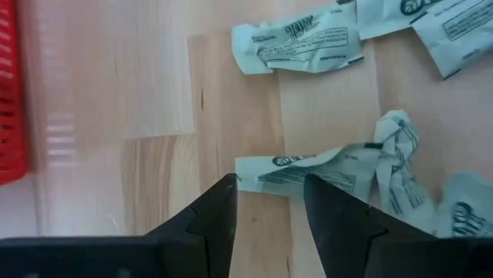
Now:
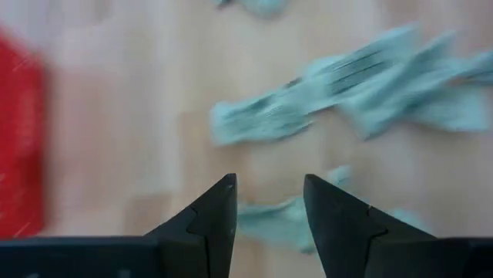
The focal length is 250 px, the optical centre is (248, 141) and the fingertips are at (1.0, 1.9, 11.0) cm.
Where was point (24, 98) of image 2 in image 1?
out of view
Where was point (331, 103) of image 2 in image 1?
[402, 27]
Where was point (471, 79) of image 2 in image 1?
out of view
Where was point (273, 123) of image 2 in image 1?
[317, 52]
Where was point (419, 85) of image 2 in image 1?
out of view
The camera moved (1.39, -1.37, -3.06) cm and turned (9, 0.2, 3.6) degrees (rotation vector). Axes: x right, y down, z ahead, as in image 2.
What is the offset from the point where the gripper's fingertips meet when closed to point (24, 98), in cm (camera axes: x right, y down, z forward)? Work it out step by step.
Same point in image 1: out of view, so can't triangulate
Estimated depth ≈ 16.3 cm
Right of the camera ≈ -14.8 cm
Down from the camera ≈ -2.8 cm
From the fingertips = (right, down, depth) − fingertips = (-14.8, -2.8, 16.3) − (1.0, 1.9, 11.0) = (-15.8, -4.7, 5.3) cm
Between the fingers? no
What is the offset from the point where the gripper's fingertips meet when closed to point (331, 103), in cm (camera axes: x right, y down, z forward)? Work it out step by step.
Same point in image 1: (402, 27)
Lens distortion: small
With the camera's turn undone = (402, 27) rotated by (-9, -0.2, -3.6) degrees = (386, 63)
Parallax in x = 386 − 331 = 55 px
Pixels from centre = 386 − 248 = 138 px
Depth = (focal length × move right − pixels from centre × move ahead) / parallax = (250 × 1.39 − 138 × (-3.06)) / 55 = (347.5 − (-422.28)) / 55 = 769.78 / 55 = 14.0 cm
Right of the camera = (x − centre x) × depth / focal length = (331 − 248) × 14.0 / 250 = 4.6 cm
Down from the camera = (y − centre y) × depth / focal length = (103 − 141) × 14.0 / 250 = -2.1 cm
From the fingertips = (right, down, depth) − fingertips = (4.6, -2.1, 14.0) − (1.0, 1.9, 11.0) = (3.6, -4.0, 3.0) cm
Between the fingers? no
